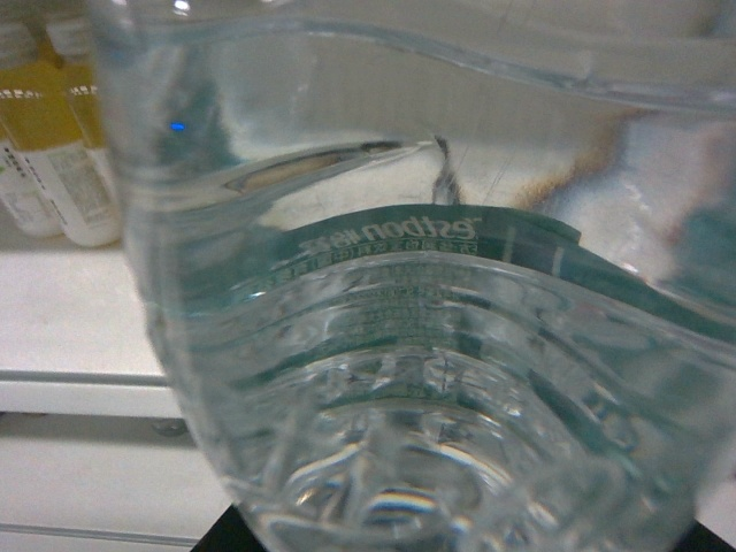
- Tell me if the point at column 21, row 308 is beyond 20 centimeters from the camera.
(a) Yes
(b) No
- a
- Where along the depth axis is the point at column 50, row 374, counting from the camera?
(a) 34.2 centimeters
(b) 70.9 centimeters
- a
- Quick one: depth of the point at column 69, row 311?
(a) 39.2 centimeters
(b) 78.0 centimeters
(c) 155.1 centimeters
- a
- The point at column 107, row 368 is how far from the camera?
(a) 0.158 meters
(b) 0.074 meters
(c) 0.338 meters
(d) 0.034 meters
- c
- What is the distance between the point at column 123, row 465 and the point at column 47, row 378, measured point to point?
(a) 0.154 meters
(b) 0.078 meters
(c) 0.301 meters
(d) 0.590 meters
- c
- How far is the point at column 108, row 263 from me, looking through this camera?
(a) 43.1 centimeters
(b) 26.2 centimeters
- a
